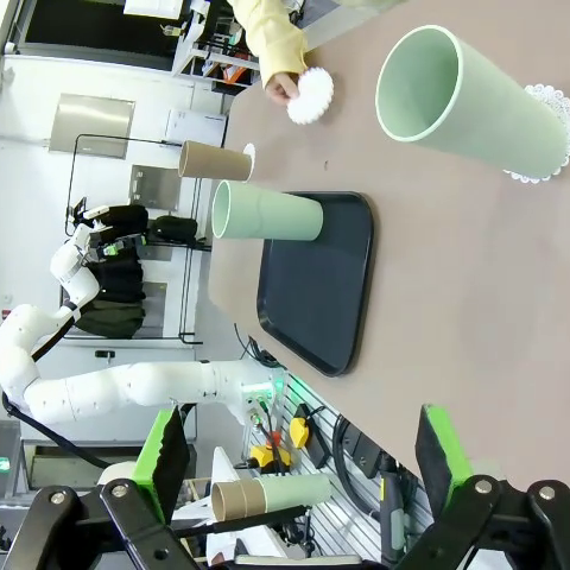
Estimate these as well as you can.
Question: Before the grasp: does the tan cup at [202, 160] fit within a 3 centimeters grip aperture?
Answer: nope

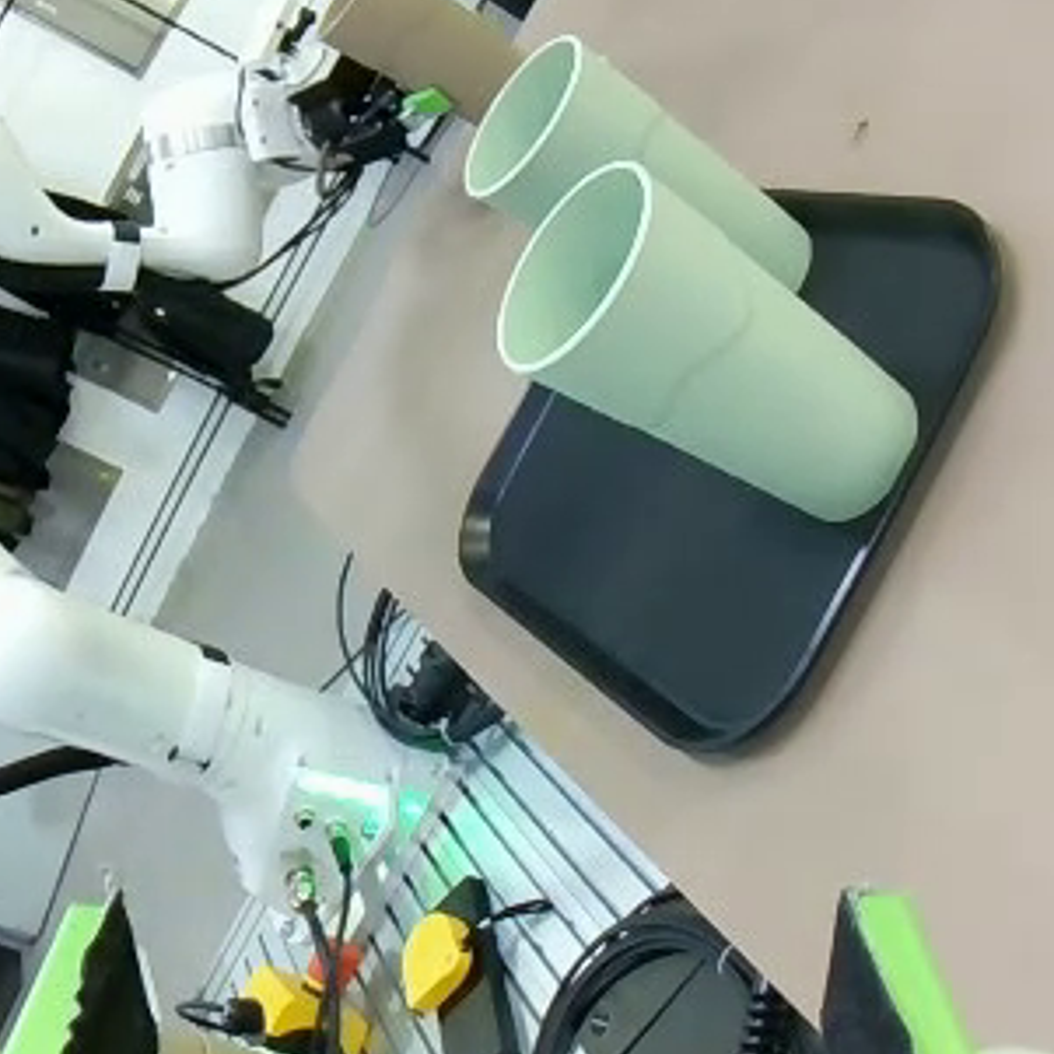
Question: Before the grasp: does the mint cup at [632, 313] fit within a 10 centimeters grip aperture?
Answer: yep

